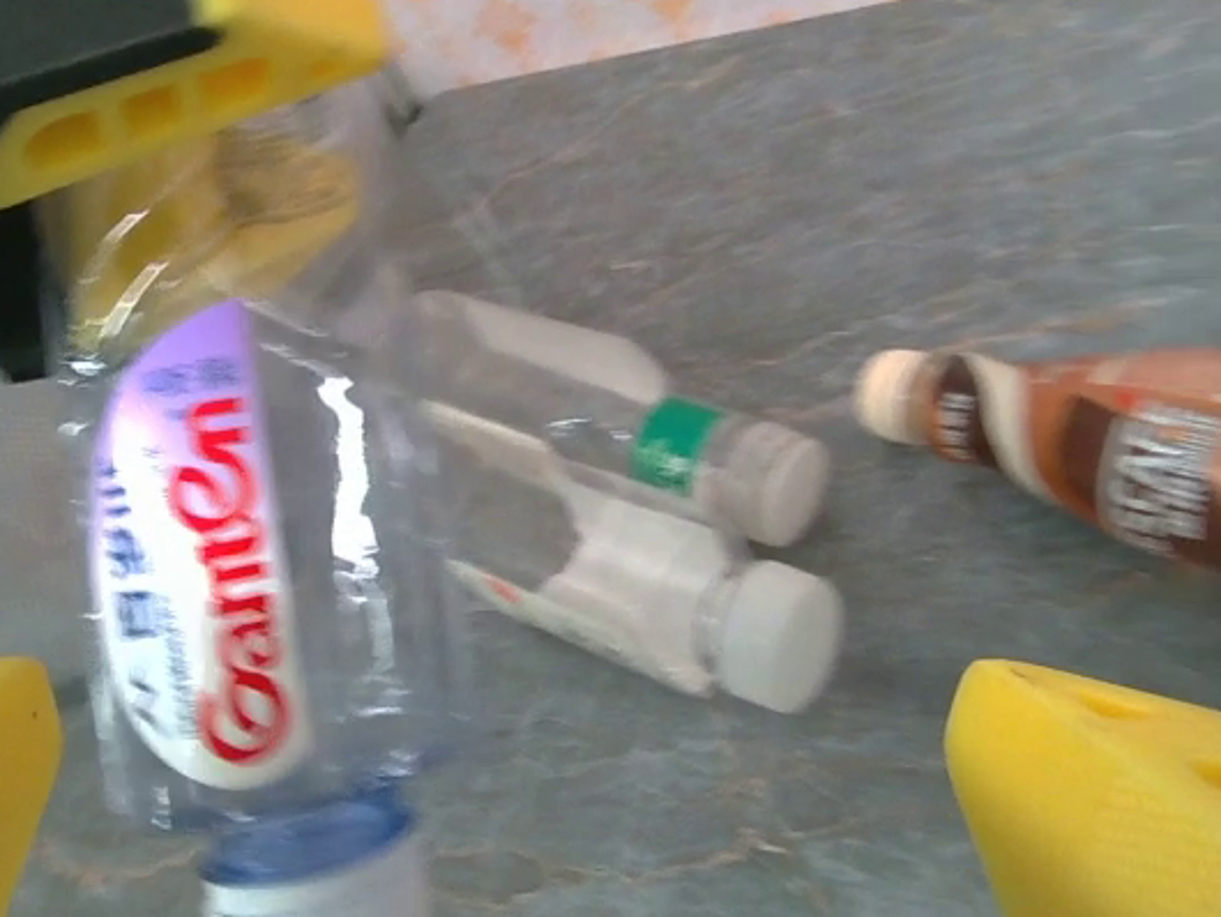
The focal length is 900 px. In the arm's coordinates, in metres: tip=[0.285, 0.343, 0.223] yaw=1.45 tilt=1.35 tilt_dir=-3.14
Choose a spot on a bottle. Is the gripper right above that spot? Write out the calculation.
Bottle: pixel (213, 581)
Going straight down, the gripper lands: below the picture
Gap right in the picture ≈ -0.042 m
Gap up in the picture ≈ 0.026 m
Picture right, in the arm's axes = (cos(yaw), sin(yaw)) = (cos(1.45), sin(1.45)) = (0.121, 0.993)
Picture up, in the arm's axes = (-sin(yaw), cos(yaw)) = (-0.993, 0.121)
Move = gap right × picture right + gap up × picture up = -0.042 × (0.121, 0.993) + 0.026 × (-0.993, 0.121) = (-0.031, -0.039) m
New position = tip + move = (0.285, 0.343) + (-0.031, -0.039) = (0.254, 0.304) m
Length of the move = √((-0.031)² + (-0.039)²) = 0.050 m
Lined up (within 0.02 m)? 0.050 ≥ 0.02, so no
